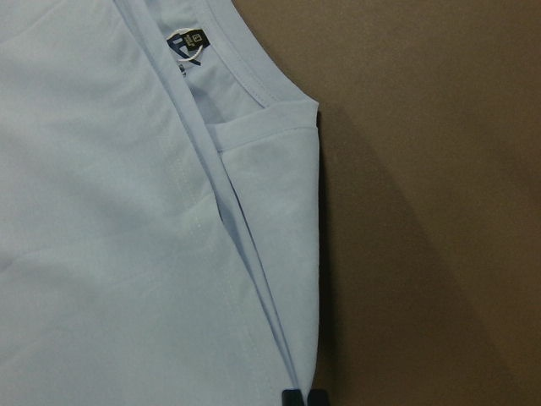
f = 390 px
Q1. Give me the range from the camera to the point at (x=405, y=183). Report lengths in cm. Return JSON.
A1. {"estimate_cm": 20.5}

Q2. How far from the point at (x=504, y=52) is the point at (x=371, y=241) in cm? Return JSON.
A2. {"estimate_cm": 11.8}

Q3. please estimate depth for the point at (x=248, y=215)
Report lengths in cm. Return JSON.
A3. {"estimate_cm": 21.7}

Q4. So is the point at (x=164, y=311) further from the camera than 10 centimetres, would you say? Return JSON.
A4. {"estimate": true}

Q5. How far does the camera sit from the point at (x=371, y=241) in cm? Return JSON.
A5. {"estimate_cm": 20.6}

